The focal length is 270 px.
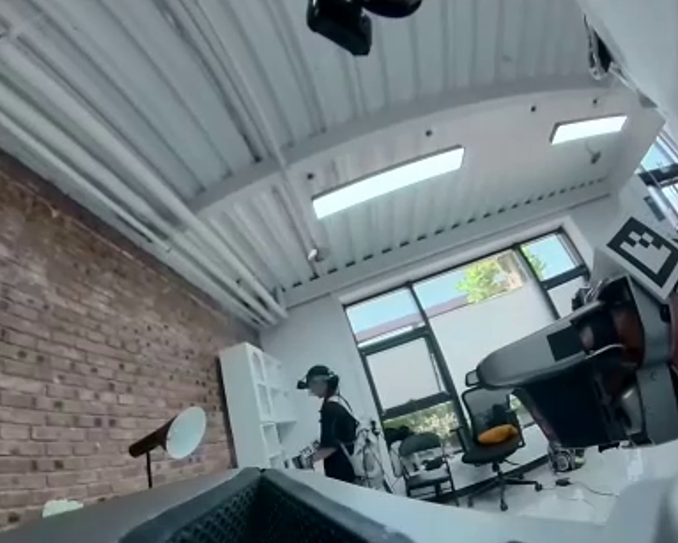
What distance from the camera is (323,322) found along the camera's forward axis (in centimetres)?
324.3

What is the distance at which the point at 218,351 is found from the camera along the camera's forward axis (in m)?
2.038

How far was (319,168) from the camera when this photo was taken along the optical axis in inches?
84.22

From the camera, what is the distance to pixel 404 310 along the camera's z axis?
11.542 ft

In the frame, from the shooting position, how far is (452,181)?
2851mm

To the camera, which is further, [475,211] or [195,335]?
[475,211]

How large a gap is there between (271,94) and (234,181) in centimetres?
62.8

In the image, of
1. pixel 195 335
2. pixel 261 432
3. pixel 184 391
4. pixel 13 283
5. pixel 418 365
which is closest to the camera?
pixel 13 283

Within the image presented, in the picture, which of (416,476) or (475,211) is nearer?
(416,476)

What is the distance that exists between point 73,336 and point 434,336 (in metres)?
3.479

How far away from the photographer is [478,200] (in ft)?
10.812

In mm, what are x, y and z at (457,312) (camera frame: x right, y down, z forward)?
(1520, 464, 3456)

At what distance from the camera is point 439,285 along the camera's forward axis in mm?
3653

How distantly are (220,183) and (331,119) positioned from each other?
2.937 ft

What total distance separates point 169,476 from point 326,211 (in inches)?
78.18

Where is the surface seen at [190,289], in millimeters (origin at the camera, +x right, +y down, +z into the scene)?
(-1221, 107, 2004)

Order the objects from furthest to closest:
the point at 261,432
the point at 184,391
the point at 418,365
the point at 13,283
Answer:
the point at 418,365
the point at 261,432
the point at 184,391
the point at 13,283

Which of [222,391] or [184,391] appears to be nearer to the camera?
[184,391]

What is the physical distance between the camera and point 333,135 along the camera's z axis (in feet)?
6.092

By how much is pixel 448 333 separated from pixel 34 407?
3.762 metres

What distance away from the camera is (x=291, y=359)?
3014mm

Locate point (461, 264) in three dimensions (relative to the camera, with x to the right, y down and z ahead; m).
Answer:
(1.658, -0.135, 3.765)

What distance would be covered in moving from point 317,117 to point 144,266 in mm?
1539
